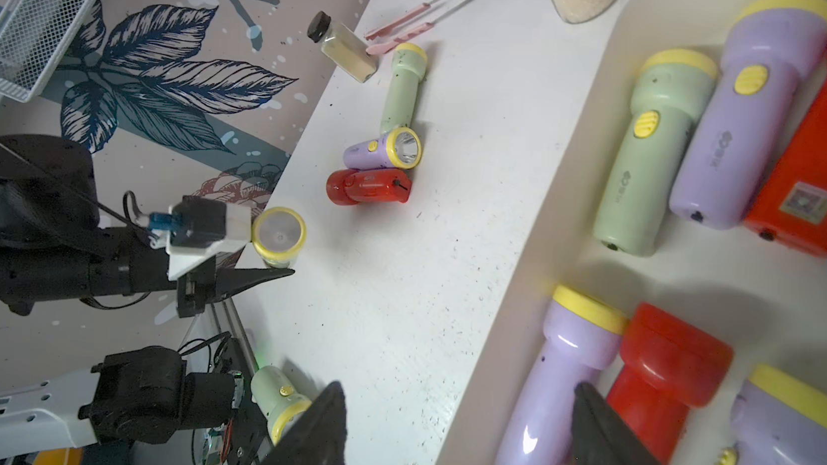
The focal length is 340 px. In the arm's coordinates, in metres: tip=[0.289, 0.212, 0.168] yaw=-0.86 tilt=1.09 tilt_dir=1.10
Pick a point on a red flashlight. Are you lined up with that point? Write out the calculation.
Red flashlight: pixel (353, 187)
Where the gripper would land if it went straight down: (610, 404)
Offset right in the image ≈ -0.249 m
Offset up in the image ≈ 0.215 m
Image right, in the arm's axes = (cos(yaw), sin(yaw)) = (cos(-0.86), sin(-0.86)) = (0.652, -0.758)
Image up, in the arm's axes = (-sin(yaw), cos(yaw)) = (0.758, 0.652)
Move = offset right × image right + offset up × image up = -0.249 × (0.652, -0.758) + 0.215 × (0.758, 0.652) = (0.001, 0.329) m
New position = tip + move = (0.289, 0.212) + (0.001, 0.329) = (0.290, 0.541) m
Length of the move = √(0.001² + 0.329²) = 0.329 m
Lined up (within 0.02 m)? 0.329 ≥ 0.02, so no
